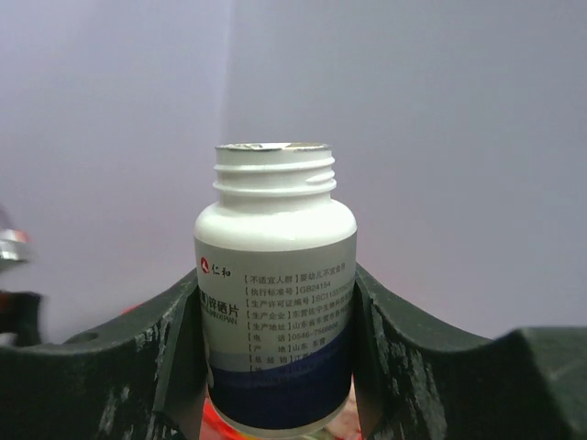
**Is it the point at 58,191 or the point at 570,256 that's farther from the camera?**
point at 58,191

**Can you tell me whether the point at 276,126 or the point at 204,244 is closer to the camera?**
point at 204,244

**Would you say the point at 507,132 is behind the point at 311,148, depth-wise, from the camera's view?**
Yes.

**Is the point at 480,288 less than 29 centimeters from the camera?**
No.

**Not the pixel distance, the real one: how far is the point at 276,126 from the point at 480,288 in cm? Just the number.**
55.4

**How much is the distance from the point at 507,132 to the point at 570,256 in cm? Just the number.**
19.5

